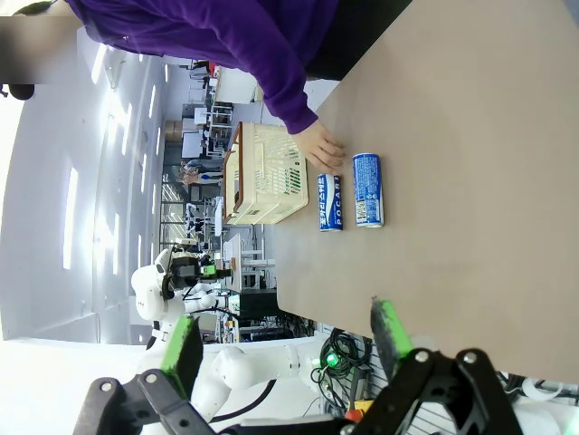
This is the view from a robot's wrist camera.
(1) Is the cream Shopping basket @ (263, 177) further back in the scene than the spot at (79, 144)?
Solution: nope
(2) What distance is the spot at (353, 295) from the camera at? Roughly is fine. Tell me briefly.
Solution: About 2 ft.
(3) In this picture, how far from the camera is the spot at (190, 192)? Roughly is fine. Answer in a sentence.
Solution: That's 17 ft.
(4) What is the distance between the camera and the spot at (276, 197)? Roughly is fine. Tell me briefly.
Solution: Roughly 3 ft.
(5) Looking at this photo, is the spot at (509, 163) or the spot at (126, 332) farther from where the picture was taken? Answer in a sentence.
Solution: That would be the spot at (126, 332).
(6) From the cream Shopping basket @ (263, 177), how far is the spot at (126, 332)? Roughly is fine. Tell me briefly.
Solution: Looks like 13 ft.
